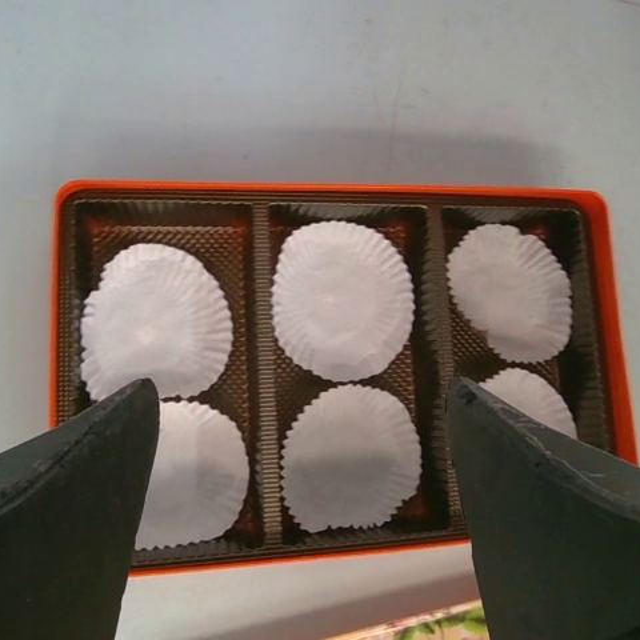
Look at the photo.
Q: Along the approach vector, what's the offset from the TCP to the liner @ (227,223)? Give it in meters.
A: 0.184 meters
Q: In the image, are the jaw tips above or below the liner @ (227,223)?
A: below
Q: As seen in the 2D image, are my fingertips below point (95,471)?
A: no
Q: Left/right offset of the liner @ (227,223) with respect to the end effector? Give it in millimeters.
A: 46 millimeters to the left
